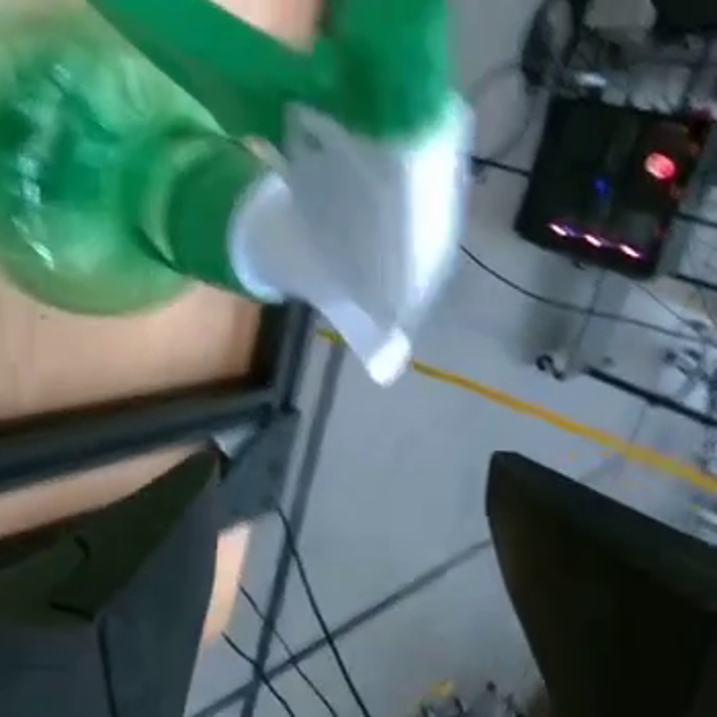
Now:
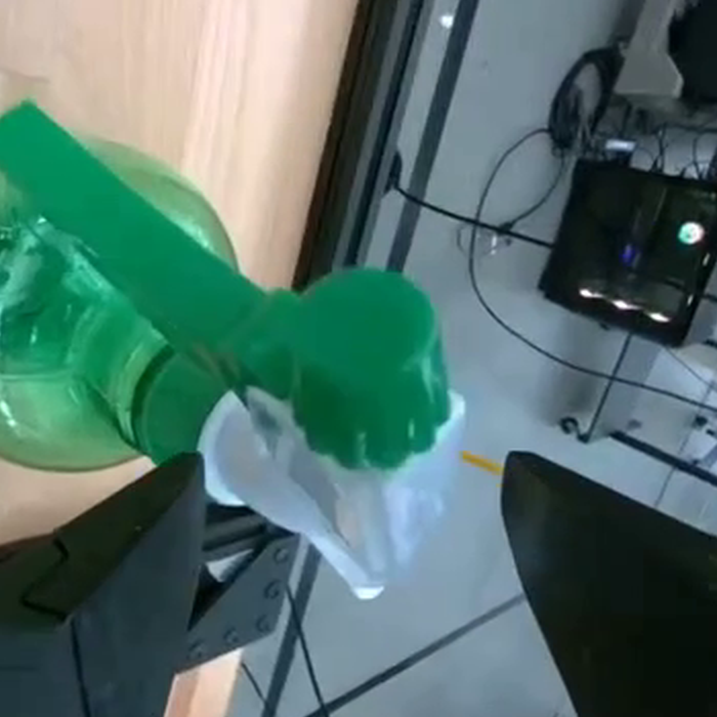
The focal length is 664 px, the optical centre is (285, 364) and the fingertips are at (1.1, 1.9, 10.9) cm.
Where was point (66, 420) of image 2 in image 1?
[102, 257]
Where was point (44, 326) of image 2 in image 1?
[74, 168]
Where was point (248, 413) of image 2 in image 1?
[283, 176]
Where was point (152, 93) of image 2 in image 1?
out of view
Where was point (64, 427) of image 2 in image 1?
[101, 264]
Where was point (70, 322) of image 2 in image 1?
[98, 165]
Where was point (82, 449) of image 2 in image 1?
[119, 287]
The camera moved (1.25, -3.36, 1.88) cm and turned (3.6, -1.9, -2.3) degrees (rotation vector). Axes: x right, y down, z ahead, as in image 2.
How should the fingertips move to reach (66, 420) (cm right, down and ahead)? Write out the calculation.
In image 1: (102, 257)
Lens distortion: small
Without the rotation = (102, 257) rotated by (-3.6, 1.9, 2.3) degrees = (130, 293)
Disparity in y = 293 − 420 = -127 px
Pixels from centre = 293 − 364 = -71 px
Depth = (focal length × move down − pixels from centre × move ahead) ÷ disparity = (664 × (-3.36) − (-71) × 1.88) ÷ (-127) = (-2231.04 − (-133.48)) ÷ (-127) = -2097.56 ÷ (-127) = 16.5 cm
Right of the camera = (x − centre x) × depth ÷ focal length = (66 − 285) × 16.5 ÷ 664 = -5.4 cm
Down from the camera = (y − centre y) × depth ÷ focal length = (420 − 364) × 16.5 ÷ 664 = 1.4 cm
Offset = (right, down, depth) − fingertips = (-5.4, 1.4, 16.5) − (1.1, 1.9, 10.9) = (-6.5, -0.5, 5.6) cm
Is that point where the fingertips would close? no
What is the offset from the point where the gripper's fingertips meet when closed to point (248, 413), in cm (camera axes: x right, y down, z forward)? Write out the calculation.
In image 1: (283, 176)
Lens distortion: small
Without the rotation = (283, 176) rotated by (-3.6, 1.9, 2.3) degrees = (311, 221)
Disparity in y = 221 − 413 = -192 px
Pixels from centre = 221 − 364 = -143 px
Depth = (focal length × move down − pixels from centre × move ahead) ÷ disparity = (664 × (-3.36) − (-143) × 1.88) ÷ (-192) = (-2231.04 − (-268.84)) ÷ (-192) = -1962.2 ÷ (-192) = 10.2 cm
Right of the camera = (x − centre x) × depth ÷ focal length = (248 − 285) × 10.2 ÷ 664 = -0.6 cm
Down from the camera = (y − centre y) × depth ÷ focal length = (413 − 364) × 10.2 ÷ 664 = 0.8 cm
Offset = (right, down, depth) − fingertips = (-0.6, 0.8, 10.2) − (1.1, 1.9, 10.9) = (-1.7, -1.1, -0.7) cm
Is that point where the fingertips would close? maybe
